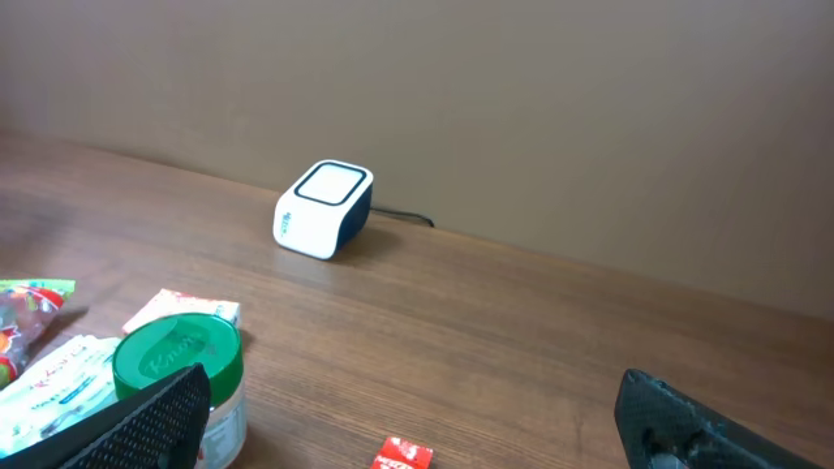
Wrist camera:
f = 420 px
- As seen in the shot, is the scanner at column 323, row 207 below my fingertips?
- No
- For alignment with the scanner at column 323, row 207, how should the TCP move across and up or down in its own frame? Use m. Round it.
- 0.11 m to the left / 0.11 m down
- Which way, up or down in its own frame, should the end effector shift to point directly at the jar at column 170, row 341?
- Down
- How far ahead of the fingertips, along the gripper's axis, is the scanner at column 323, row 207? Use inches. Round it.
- About 16 in
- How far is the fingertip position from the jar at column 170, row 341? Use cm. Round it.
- About 21 cm
